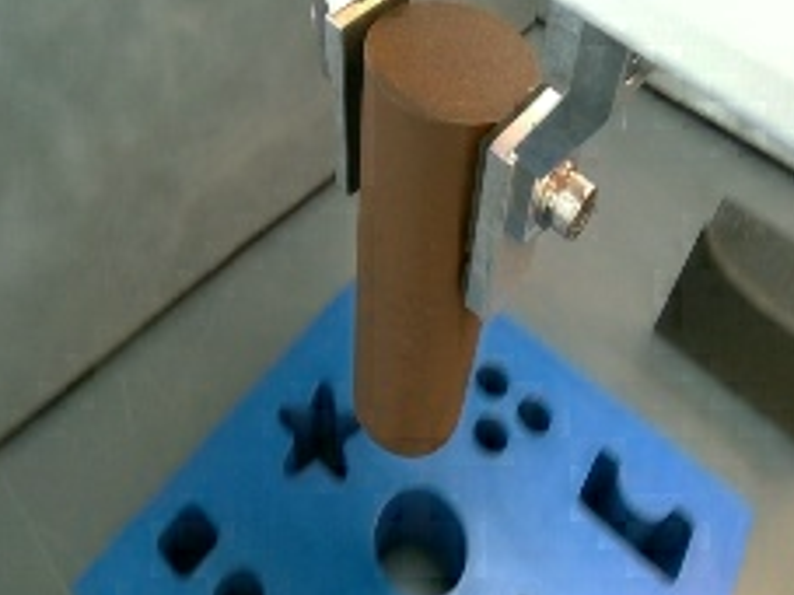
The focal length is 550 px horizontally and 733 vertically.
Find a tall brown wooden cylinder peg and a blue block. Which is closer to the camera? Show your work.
Tall brown wooden cylinder peg: pixel (438, 75), depth ≈ 12.4 cm
Blue block: pixel (585, 565), depth ≈ 25.4 cm
Compare the depths: 12.4 < 25.4
Answer: tall brown wooden cylinder peg
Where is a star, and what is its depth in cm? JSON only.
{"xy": [320, 432], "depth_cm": 30.6}
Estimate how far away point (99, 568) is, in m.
0.24
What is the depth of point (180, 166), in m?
0.38
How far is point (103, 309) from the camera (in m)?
0.35
